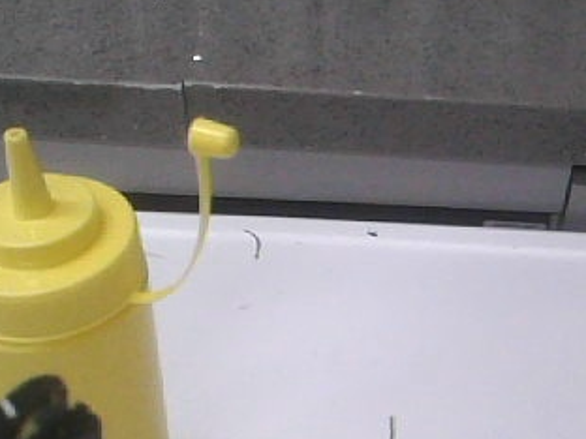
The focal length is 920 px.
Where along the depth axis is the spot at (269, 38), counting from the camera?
~54.8cm.

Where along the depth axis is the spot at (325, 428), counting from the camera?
~44.3cm.

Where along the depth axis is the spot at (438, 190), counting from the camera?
~54.7cm.

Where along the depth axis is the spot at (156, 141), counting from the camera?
~52.9cm.

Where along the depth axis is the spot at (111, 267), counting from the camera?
~29.5cm.

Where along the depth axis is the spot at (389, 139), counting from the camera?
~51.5cm.

